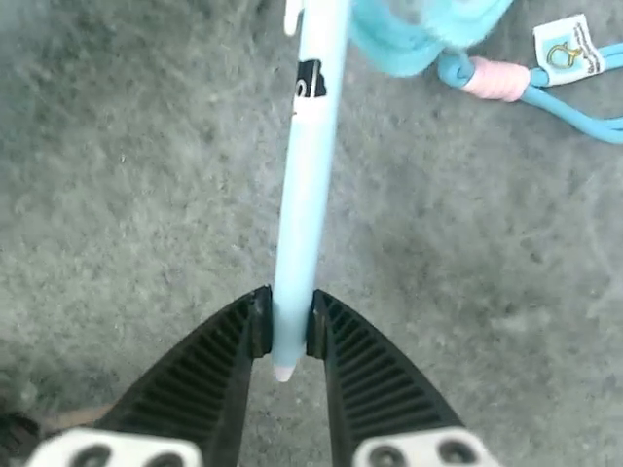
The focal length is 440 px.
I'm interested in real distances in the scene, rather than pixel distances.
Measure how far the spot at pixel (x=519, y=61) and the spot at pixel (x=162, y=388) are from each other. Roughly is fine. ~21 centimeters
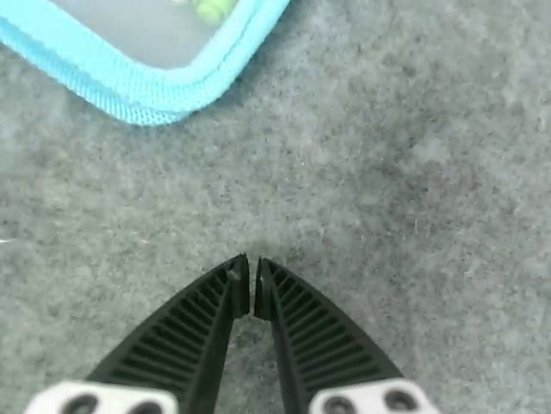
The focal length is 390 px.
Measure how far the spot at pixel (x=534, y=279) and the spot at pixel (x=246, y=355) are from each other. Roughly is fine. ~12 centimeters
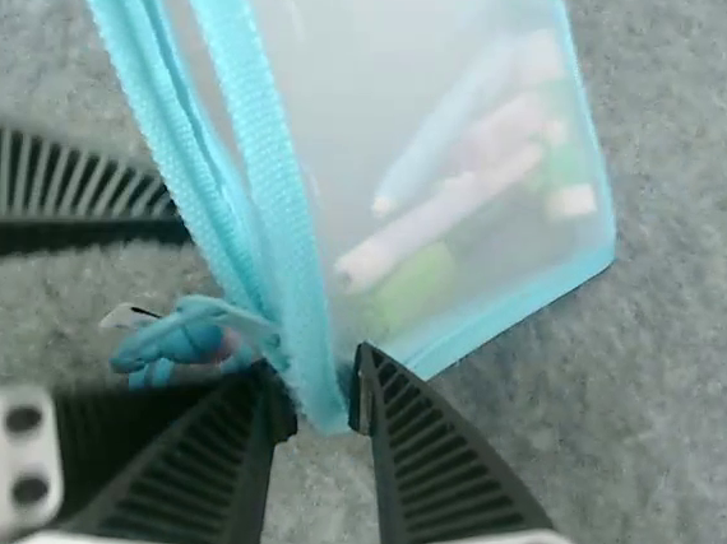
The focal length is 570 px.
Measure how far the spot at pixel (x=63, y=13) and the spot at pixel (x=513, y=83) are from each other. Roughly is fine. ~19 centimeters
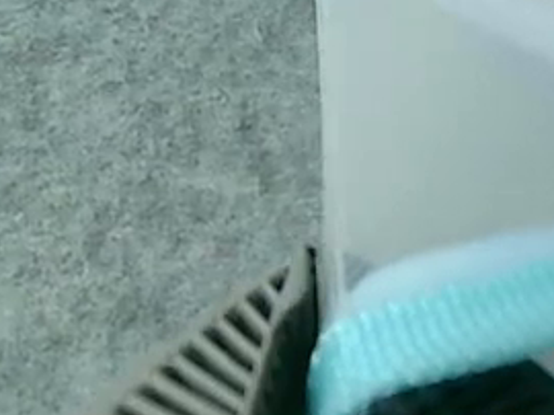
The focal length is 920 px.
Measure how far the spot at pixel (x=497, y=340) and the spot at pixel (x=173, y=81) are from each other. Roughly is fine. ~18 centimeters
